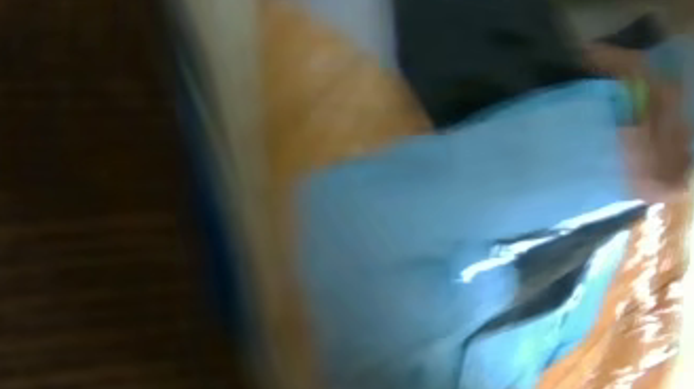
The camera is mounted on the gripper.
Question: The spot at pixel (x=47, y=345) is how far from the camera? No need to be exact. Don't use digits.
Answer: Nine centimetres

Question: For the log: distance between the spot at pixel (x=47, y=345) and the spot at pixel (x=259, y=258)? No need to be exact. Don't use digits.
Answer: Three centimetres

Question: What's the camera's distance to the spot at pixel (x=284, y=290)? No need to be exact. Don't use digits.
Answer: Nine centimetres

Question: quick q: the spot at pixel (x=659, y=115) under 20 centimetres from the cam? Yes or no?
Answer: Yes

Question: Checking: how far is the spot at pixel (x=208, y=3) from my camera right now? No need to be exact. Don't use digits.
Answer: Eight centimetres

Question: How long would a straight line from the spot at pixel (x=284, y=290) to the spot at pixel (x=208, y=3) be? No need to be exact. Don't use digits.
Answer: Three centimetres

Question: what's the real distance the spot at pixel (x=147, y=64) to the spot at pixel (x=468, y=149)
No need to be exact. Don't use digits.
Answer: Four centimetres

